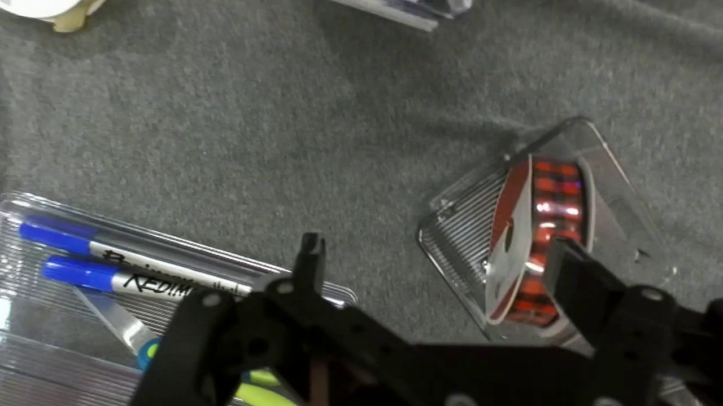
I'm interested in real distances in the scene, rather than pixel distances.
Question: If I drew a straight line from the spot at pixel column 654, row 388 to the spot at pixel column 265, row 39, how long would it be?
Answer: approximately 25.5 centimetres

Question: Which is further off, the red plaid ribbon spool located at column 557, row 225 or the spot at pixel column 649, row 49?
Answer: the spot at pixel column 649, row 49

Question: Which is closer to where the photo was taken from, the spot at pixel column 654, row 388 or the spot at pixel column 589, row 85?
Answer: the spot at pixel column 654, row 388

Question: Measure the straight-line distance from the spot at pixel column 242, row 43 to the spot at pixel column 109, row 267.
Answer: approximately 17.0 centimetres

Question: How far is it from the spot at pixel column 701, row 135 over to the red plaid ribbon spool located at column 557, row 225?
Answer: approximately 16.4 centimetres

